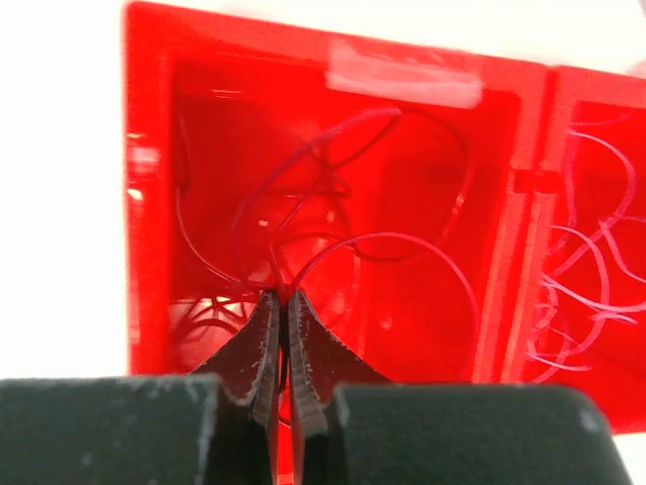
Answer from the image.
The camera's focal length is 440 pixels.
Which has the larger depth value, the red bin at (152, 253) or the surface at (72, 309)? -> The surface at (72, 309)
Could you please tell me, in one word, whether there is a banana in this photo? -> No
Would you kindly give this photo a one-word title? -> Strands
Depth of the surface at (436, 244) from the viewer? -> 17.8 centimetres
How far is the surface at (633, 273) located from the red bin at (152, 253)? -> 23.0 centimetres
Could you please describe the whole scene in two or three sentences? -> A dark gripper reaches in from the bottom of the view, with its jaws close together over a red bin holding thin, looping reddish strands. A second red bin on the right contains thin pink strands, and there is a strip of translucent tape on the top edge of the first bin. The bins rest on a bright white surface.
